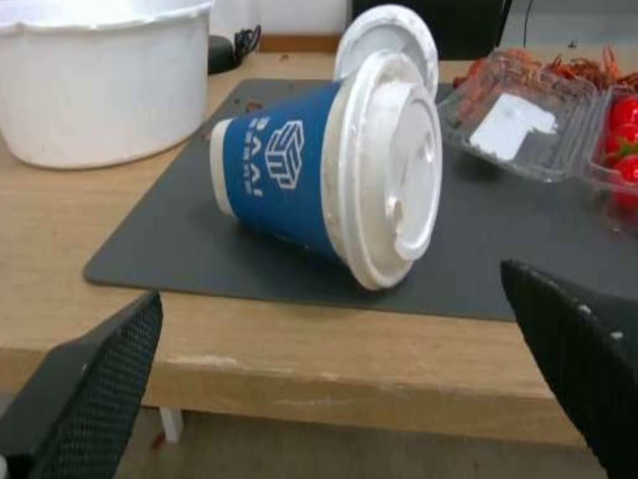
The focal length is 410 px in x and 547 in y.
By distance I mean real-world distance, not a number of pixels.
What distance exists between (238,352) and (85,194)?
20.6cm

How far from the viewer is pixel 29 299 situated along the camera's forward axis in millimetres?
221

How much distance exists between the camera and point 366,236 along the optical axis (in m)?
0.192

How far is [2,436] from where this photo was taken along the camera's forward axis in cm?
6.7

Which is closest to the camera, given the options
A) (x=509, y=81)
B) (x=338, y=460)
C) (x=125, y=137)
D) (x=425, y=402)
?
(x=425, y=402)

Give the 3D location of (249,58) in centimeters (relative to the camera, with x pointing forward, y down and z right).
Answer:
(69.7, -23.1, -11.8)

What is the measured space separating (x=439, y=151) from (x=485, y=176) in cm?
12.6

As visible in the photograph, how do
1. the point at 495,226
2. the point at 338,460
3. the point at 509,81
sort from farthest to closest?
the point at 338,460 > the point at 509,81 > the point at 495,226

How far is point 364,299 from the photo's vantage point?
22.4 centimetres

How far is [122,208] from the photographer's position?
301mm

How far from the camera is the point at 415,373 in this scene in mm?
187

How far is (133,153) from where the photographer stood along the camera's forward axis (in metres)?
0.359

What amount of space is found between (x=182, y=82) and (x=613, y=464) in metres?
0.371

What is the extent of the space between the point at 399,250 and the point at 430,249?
65mm

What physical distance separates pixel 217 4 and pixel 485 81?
0.528m

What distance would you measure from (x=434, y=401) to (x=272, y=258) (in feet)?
0.377

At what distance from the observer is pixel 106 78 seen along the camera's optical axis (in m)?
0.318

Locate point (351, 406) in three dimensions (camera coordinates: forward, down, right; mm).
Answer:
(187, 57, 15)

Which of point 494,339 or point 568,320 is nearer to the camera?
point 568,320

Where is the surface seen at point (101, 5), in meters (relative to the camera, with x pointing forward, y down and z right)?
(0.475, -0.209, -0.259)

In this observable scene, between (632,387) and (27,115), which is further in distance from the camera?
(27,115)

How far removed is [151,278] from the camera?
234mm

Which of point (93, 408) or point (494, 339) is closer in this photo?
point (93, 408)
